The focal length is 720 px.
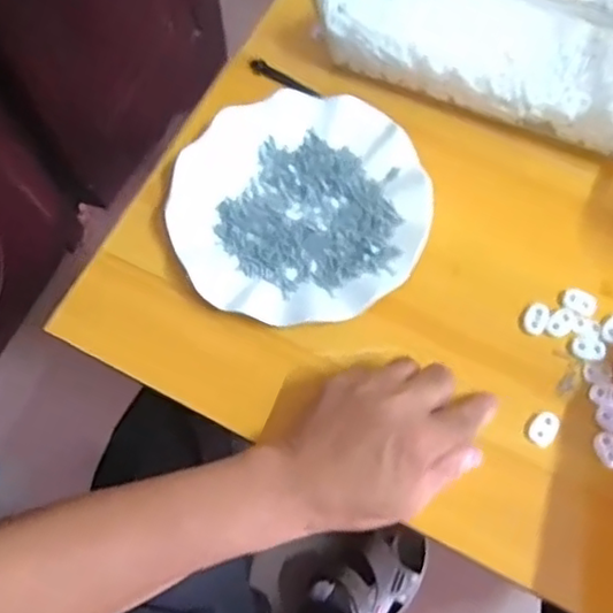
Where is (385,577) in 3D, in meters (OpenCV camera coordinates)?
(0.097, 0.334, 0.850)

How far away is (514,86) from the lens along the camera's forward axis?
1.751 feet

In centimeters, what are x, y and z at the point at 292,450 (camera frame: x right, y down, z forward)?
(-0.9, 8.9, 43.0)

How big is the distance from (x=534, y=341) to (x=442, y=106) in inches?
7.96

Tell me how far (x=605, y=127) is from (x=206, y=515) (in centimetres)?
37.9

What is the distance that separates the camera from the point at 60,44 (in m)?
0.882

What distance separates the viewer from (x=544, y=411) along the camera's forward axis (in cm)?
48.3

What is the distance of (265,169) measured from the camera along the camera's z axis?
0.560 meters

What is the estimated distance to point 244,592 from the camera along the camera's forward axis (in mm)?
566

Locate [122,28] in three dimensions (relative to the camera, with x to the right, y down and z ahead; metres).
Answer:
(-0.239, -0.353, 0.962)

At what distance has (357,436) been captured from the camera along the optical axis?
42.0 cm

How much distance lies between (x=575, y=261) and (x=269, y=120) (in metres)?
0.250

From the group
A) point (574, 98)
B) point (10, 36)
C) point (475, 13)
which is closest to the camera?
point (574, 98)

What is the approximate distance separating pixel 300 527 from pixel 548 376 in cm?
20.4

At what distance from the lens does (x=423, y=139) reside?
57.1cm

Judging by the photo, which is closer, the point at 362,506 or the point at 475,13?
the point at 362,506

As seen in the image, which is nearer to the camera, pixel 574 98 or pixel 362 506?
pixel 362 506

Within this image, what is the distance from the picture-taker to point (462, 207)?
0.548 m

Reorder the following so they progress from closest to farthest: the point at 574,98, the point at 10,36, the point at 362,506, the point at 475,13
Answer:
the point at 362,506, the point at 574,98, the point at 475,13, the point at 10,36

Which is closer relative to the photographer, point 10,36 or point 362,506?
point 362,506

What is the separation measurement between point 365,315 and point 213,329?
0.109m

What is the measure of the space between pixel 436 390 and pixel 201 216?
21.6cm

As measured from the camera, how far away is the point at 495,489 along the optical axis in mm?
467
